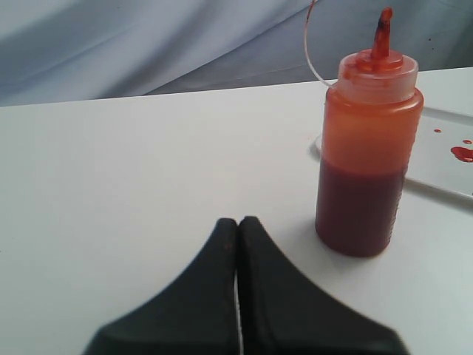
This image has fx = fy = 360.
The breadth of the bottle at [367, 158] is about 0.070 m.
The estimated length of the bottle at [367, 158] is 0.194 m.
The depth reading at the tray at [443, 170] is 0.451 m.
